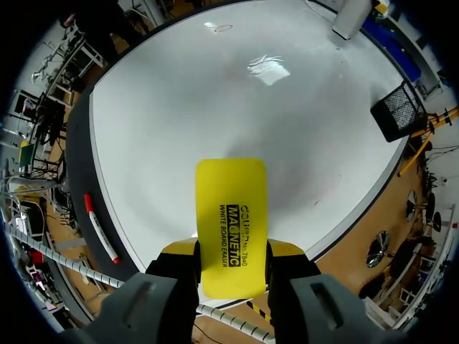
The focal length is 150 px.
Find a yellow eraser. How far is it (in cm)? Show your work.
Pixel: (232, 193)
Opposite edges: (197, 228), (267, 228)
Size in pixels = 267 - 197 = 70 px
Physical size ~ 4.4 cm
Depth = focal length * physical size / size in pixels = 150 * 4.4 / 70 = 9.4 cm
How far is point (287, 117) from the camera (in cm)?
17.9
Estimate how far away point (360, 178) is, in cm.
16.3
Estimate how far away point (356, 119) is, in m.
0.17
